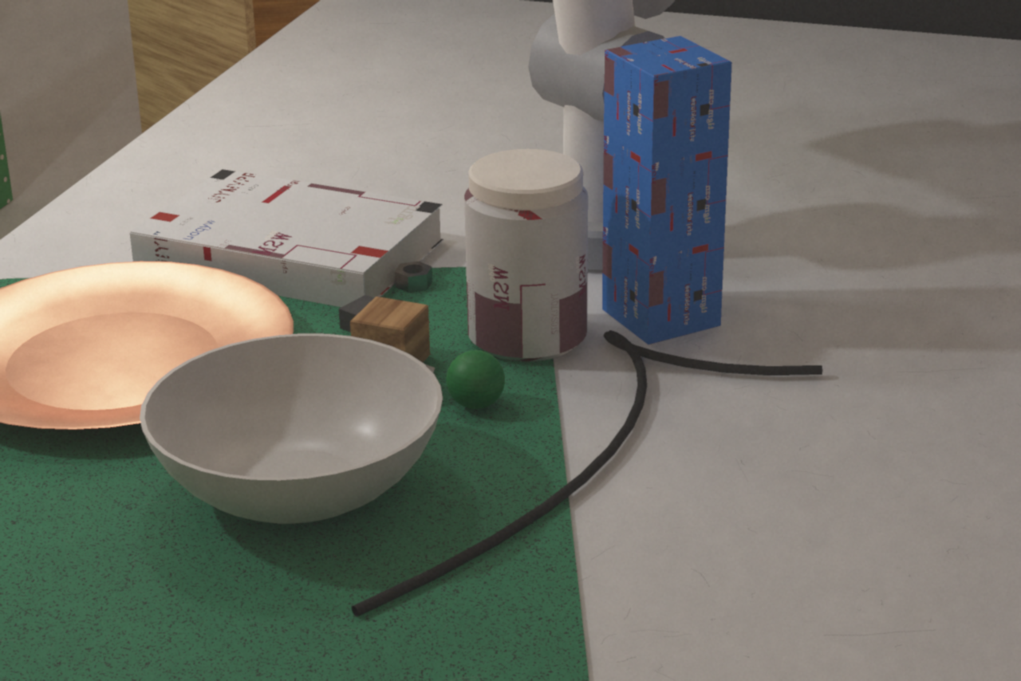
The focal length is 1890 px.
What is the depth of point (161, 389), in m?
1.196
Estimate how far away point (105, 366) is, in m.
1.340
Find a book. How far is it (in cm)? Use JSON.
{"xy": [292, 235], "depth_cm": 147.0}
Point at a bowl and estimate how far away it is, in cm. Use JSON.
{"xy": [292, 424], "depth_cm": 124.6}
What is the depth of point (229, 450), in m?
1.221
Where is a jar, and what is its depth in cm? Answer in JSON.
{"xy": [526, 254], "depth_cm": 130.2}
